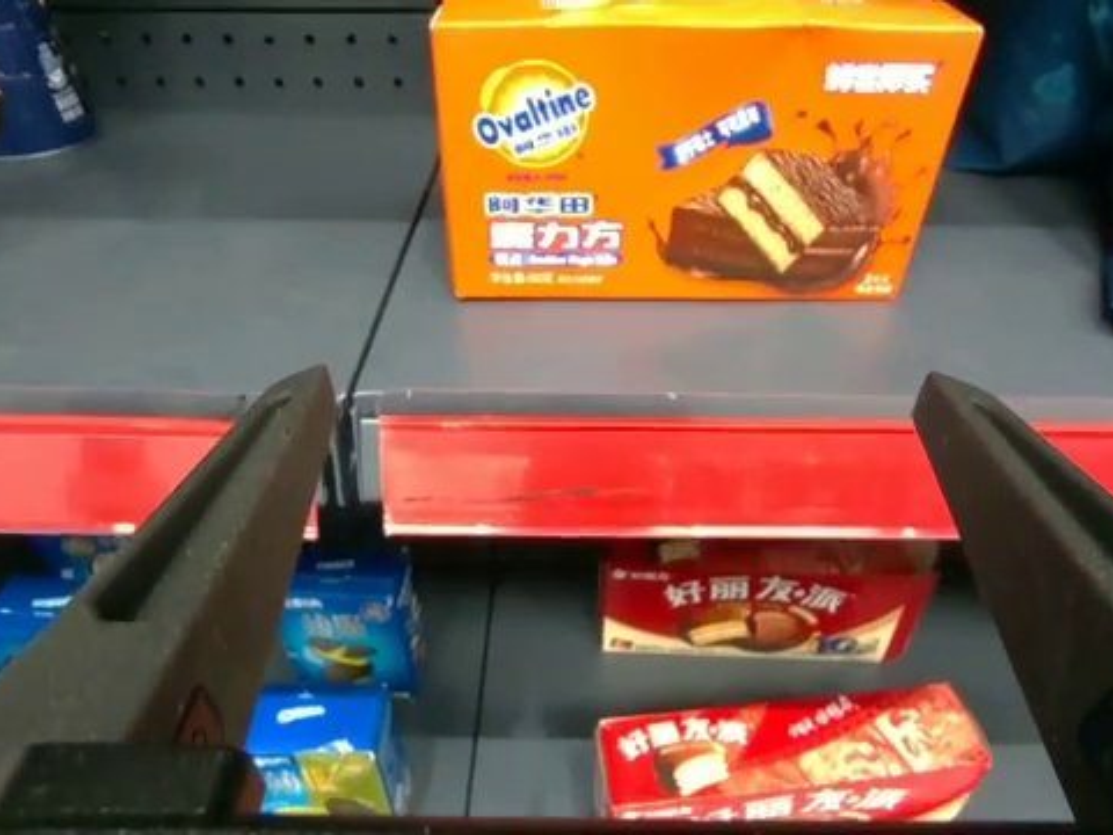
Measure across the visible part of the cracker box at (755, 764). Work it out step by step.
Actual size: about 25.3 cm
Edge pixels: (602, 775), (988, 749)
Size in pixels = sqrt((988 - 602)^2 + (775 - 749)^2) = 387 px
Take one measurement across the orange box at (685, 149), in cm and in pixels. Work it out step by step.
Actual size: about 18.3 cm
Edge pixels: (441, 149), (944, 149)
Size in pixels = 944 - 441 = 503 px
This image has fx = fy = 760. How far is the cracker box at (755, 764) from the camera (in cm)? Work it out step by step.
Depth = focal length * actual size / size in pixels = 760 * 25.3 / 387 = 49.7 cm
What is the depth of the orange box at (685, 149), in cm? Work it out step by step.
Depth = focal length * actual size / size in pixels = 760 * 18.3 / 503 = 27.7 cm
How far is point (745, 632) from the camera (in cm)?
63.5
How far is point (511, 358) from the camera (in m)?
0.28
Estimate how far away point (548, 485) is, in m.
0.26
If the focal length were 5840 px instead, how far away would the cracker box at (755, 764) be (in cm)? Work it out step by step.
Depth = focal length * actual size / size in pixels = 5840 * 25.3 / 387 = 381.8 cm
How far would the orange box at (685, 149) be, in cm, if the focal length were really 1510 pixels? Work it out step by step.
Depth = focal length * actual size / size in pixels = 1510 * 18.3 / 503 = 54.9 cm
